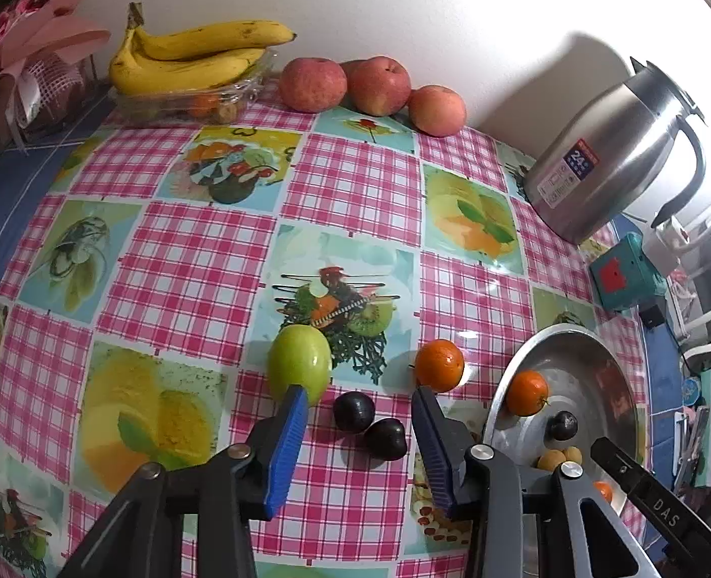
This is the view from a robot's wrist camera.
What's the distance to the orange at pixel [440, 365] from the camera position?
18.9 cm

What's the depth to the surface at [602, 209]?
28.0 cm

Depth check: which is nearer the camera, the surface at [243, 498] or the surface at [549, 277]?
The surface at [243, 498]

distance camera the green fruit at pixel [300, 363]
16.5 cm

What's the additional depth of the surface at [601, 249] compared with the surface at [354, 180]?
7.9 cm

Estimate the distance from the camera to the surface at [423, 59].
31.2 cm

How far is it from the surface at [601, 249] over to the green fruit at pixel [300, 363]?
45.7 cm

